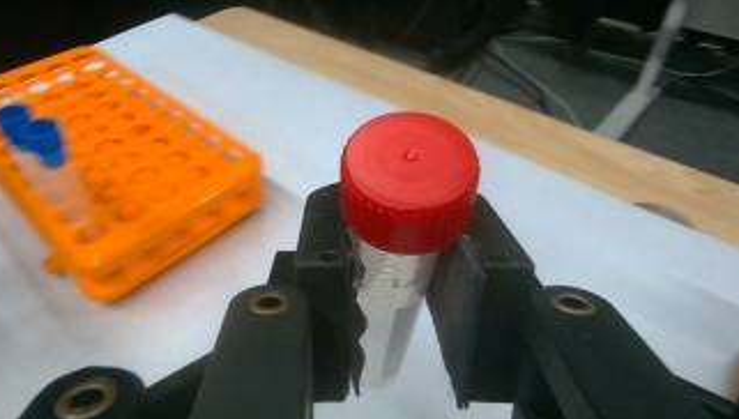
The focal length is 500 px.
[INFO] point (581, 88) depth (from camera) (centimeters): 165.6
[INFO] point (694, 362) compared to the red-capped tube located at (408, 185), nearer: red-capped tube located at (408, 185)
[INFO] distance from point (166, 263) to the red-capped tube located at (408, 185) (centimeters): 24.8
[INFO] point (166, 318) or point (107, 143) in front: point (166, 318)
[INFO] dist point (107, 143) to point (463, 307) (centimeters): 31.2
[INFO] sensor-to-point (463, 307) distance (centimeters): 8.2
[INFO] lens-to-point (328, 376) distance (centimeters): 8.3
